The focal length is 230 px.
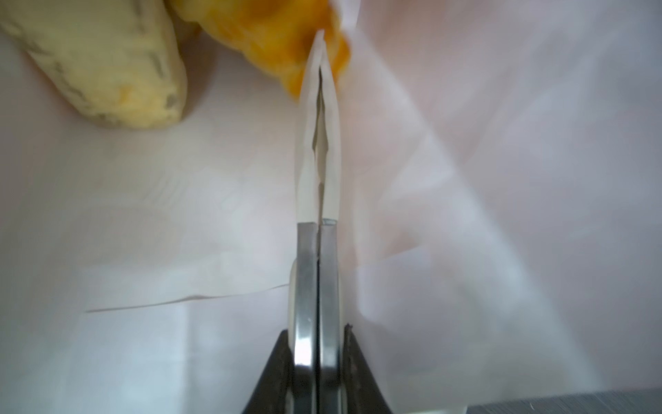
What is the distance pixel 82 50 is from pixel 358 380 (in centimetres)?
20.3

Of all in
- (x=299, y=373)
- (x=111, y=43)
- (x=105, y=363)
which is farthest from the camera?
(x=105, y=363)

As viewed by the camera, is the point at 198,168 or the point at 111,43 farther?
the point at 198,168

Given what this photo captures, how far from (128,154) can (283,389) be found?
191mm

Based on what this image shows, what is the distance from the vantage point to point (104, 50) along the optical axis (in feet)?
0.43

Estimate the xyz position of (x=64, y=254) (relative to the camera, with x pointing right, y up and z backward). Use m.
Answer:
(-0.174, -0.030, -0.160)

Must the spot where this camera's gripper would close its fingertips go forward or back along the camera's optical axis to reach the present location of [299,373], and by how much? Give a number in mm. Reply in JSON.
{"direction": "back", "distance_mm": 25}

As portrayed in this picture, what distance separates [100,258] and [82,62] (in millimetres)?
118

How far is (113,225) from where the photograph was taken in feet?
0.55

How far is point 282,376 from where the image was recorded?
0.06 meters

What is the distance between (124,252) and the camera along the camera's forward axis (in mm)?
167

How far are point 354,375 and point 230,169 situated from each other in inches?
6.51

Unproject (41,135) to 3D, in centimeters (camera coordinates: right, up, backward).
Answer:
(-19.0, 4.8, -16.0)

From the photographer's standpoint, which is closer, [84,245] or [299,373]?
[299,373]

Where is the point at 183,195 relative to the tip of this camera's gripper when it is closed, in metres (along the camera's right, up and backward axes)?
(-0.102, 0.060, -0.084)

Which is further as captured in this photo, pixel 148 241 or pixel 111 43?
pixel 148 241

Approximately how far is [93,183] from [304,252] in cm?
18.0

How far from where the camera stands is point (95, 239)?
0.540 feet

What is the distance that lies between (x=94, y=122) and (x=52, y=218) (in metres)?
0.07

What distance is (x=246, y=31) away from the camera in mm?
143

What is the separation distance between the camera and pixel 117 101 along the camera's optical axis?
0.16 m

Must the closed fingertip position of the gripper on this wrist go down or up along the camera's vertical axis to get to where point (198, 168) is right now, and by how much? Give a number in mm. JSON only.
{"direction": "up", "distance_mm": 80}

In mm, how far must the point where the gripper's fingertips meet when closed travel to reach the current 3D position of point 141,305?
144

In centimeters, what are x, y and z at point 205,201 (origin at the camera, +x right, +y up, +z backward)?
(-8.7, 0.5, -18.2)

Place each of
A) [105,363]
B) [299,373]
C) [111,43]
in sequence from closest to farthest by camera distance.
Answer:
[299,373] → [111,43] → [105,363]

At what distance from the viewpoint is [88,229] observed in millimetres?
164

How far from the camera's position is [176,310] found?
0.17m
